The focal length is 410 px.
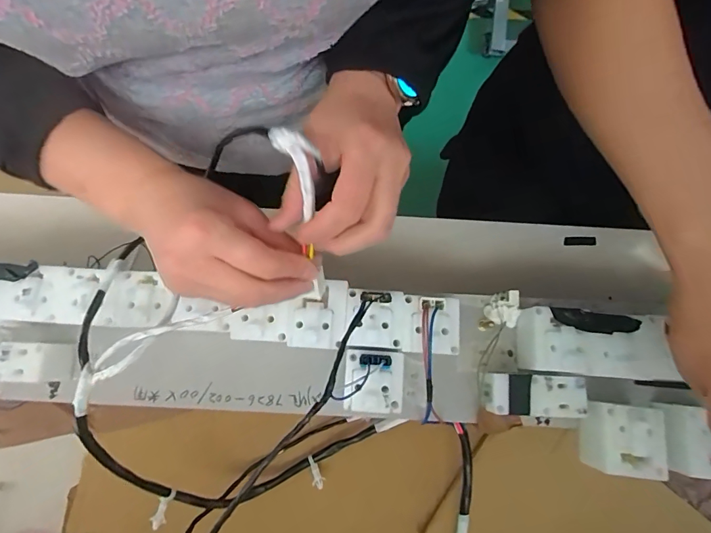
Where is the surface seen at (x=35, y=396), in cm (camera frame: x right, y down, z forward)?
(-27.1, 11.0, 34.7)

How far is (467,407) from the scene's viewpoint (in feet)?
1.136

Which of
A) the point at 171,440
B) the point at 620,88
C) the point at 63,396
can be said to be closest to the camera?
the point at 620,88

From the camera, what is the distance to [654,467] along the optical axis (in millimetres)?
302

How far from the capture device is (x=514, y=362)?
357 mm

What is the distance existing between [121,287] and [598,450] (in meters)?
0.394

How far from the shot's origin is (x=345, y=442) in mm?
390

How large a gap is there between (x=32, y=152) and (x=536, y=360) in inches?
15.40

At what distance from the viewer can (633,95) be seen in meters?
0.232

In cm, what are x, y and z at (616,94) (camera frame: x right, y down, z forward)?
(15.5, -10.2, 24.2)

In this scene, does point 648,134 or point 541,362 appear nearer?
point 648,134

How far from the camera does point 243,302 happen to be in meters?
0.251

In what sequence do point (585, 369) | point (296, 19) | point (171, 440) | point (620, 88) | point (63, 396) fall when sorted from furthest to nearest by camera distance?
point (171, 440), point (63, 396), point (585, 369), point (620, 88), point (296, 19)

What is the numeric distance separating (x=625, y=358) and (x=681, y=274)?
0.105 metres

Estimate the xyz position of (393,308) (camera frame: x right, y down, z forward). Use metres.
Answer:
(0.030, 0.034, 0.324)

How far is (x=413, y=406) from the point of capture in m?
0.356

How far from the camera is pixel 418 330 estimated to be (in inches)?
12.59

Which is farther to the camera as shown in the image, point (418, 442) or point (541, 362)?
point (418, 442)

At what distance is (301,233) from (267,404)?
173mm

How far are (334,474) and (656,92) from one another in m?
0.420

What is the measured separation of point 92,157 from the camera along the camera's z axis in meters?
0.263

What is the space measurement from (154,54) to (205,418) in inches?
12.90

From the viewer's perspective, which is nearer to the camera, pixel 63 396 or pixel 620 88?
pixel 620 88
